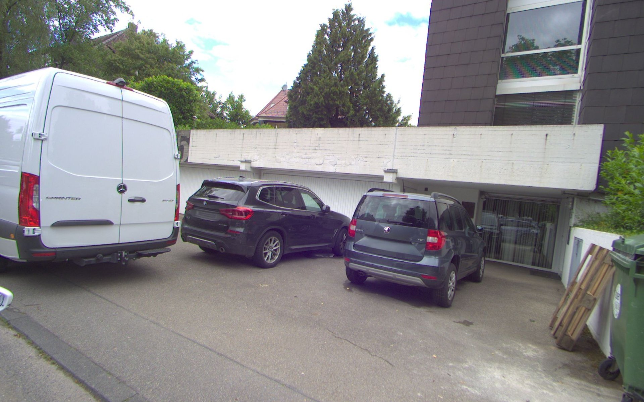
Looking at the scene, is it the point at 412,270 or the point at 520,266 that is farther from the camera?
the point at 520,266

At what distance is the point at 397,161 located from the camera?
354 inches

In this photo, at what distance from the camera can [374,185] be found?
393 inches

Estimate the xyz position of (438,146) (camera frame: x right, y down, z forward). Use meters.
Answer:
(2.93, -1.55, 8.44)

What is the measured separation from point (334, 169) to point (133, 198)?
20.6 feet

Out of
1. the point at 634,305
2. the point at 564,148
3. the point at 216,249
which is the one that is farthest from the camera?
the point at 564,148

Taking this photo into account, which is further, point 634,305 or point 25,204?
point 25,204

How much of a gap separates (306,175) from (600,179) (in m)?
7.75

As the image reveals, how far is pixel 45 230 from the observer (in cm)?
375

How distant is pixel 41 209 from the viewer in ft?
12.2

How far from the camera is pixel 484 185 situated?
27.2 feet

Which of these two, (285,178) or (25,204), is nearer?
(25,204)

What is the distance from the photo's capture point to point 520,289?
6.77 m

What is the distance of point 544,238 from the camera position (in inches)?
407

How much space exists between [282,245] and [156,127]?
3.02 m

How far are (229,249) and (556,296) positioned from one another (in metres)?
6.25

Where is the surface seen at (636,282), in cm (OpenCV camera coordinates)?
(234, 52, 248)

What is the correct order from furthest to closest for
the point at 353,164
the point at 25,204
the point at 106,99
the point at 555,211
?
1. the point at 555,211
2. the point at 353,164
3. the point at 106,99
4. the point at 25,204

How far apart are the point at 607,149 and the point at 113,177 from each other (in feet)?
30.3

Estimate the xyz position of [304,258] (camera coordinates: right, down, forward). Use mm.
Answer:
(-458, 1113, 7876)

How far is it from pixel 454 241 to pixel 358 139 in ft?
18.1

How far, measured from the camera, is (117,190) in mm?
4249

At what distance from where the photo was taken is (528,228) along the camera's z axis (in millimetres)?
10004
